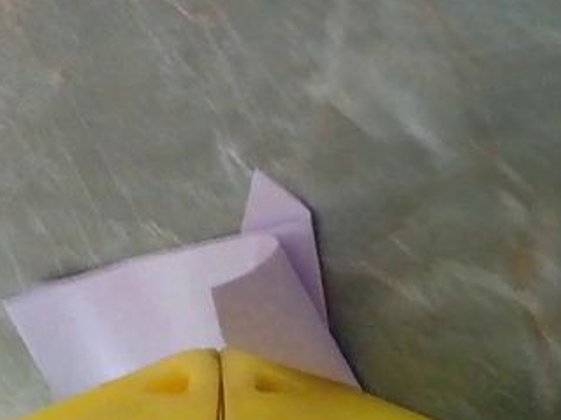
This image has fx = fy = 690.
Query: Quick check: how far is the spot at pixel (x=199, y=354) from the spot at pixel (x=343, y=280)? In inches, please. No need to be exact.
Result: Around 1 inch.
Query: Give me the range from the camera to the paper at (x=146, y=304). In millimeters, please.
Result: Around 104 millimeters.
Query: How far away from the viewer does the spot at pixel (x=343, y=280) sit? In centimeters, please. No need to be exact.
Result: Around 7 centimeters.
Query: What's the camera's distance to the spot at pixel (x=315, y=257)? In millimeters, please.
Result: Around 75 millimeters.
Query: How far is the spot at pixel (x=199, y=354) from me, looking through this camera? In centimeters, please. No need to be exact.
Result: Around 9 centimeters.
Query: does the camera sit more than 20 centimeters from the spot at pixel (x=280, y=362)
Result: No.
